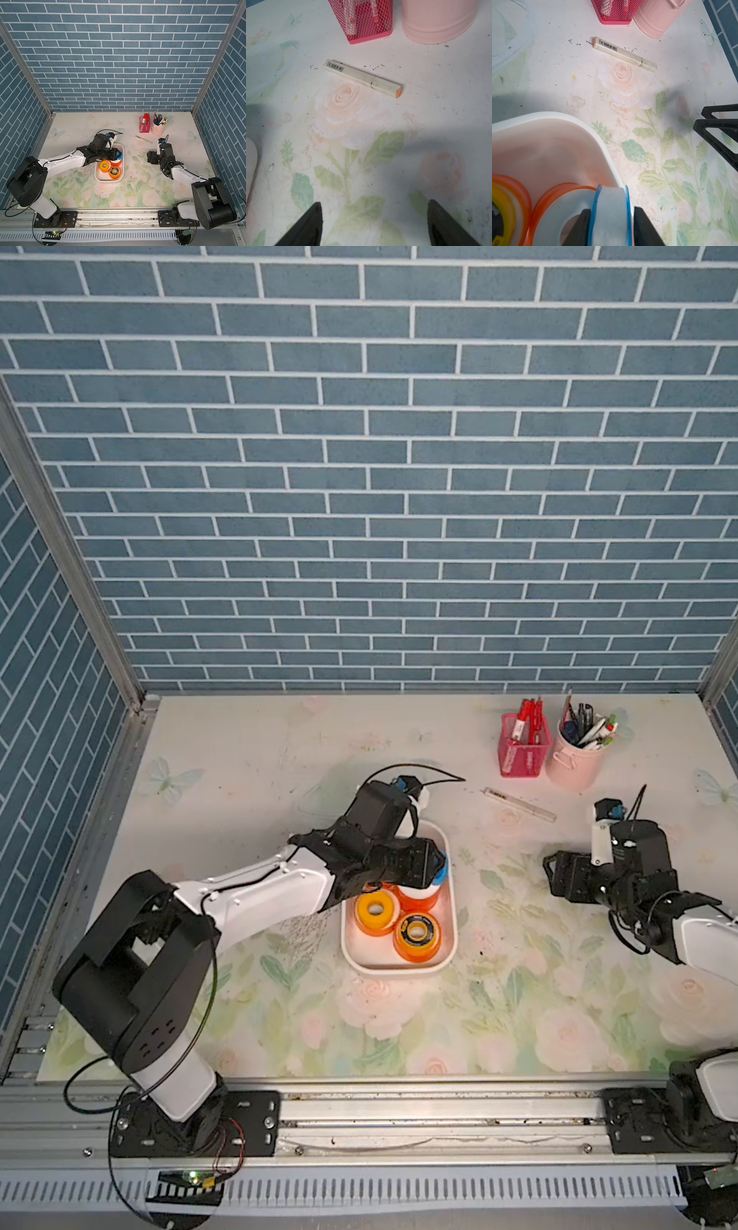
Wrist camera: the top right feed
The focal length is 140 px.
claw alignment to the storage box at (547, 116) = 2.1in left and 1.9in up
